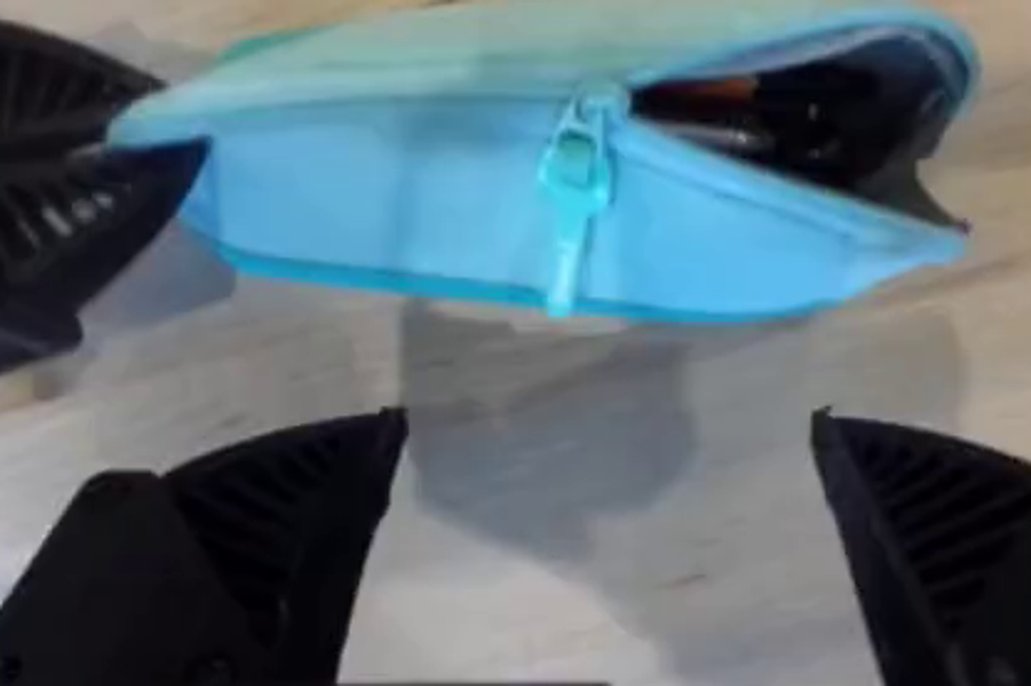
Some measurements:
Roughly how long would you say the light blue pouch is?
20.5 cm

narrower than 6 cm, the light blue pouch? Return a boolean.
false

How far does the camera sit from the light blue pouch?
22.9 cm

